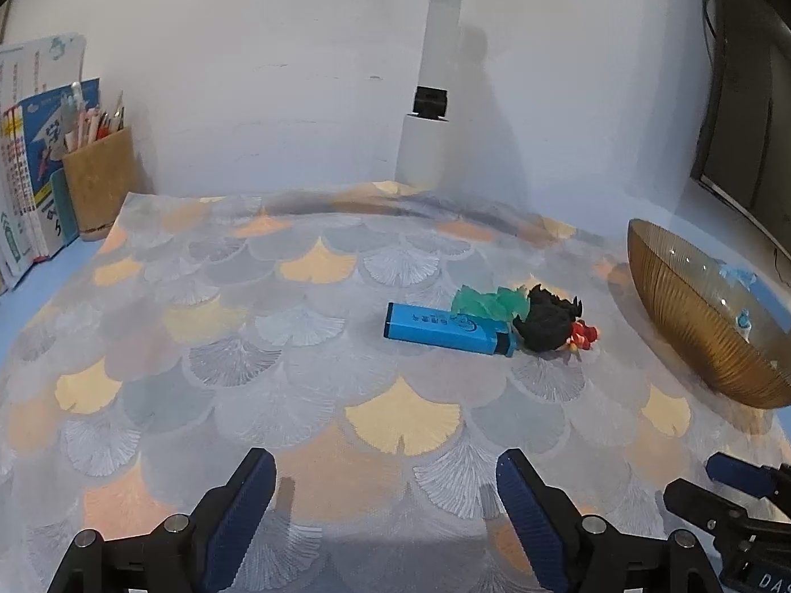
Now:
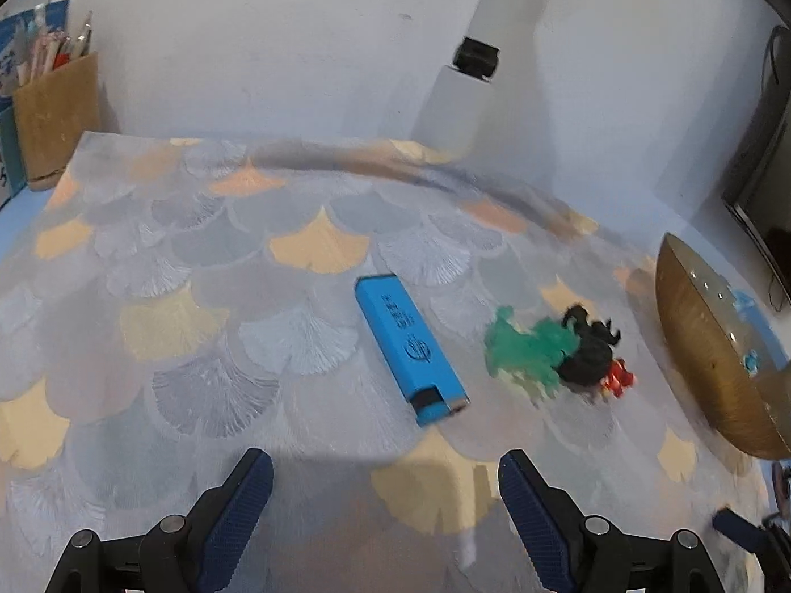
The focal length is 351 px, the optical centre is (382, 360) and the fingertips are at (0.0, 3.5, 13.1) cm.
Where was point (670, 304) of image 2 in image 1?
[647, 281]
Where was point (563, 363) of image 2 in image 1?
[522, 329]
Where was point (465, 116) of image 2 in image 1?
[427, 153]
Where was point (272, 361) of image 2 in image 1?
[278, 339]
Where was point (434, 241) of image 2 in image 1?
[408, 253]
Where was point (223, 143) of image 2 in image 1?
[242, 198]
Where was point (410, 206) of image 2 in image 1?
[390, 231]
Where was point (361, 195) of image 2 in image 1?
[351, 227]
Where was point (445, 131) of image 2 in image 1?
[415, 168]
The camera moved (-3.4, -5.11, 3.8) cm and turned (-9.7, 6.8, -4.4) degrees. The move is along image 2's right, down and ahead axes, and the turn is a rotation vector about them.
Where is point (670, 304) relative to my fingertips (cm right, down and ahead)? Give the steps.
Match in image 1: (647, 281)
Lens distortion: too large to triangulate
Depth by eye ~ 20.9 cm
Right of the camera ~ 23.3 cm
Down from the camera ~ -4.5 cm
Offset = (right, down, depth) - fingertips = (23.3, -4.5, 20.9) - (0.0, 3.5, 13.1) = (23.3, -8.0, 7.8) cm
Between the fingers? no
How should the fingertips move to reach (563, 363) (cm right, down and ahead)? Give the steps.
Match in image 1: (522, 329)
Lens distortion: large, but it has little effect on this depth
Corrected for the turn = (522, 329) rotated by (9.7, -6.8, 4.4) degrees = (483, 279)
Shift in y = 279 - 363 = -84 px
Pixels from centre = 279 - 360 = -81 px
Depth = (focal length * move down - pixels from centre * move ahead) / shift = (351 * (-5.11) - (-81) * 3.8) / (-84) = (-1793.61 - (-307.8)) / (-84) = -1485.81 / (-84) = 17.7 cm
Right of the camera ~ 10.2 cm
Down from the camera ~ 0.1 cm
Offset = (right, down, depth) - fingertips = (10.2, 0.1, 17.7) - (0.0, 3.5, 13.1) = (10.2, -3.4, 4.6) cm
Between the fingers? no
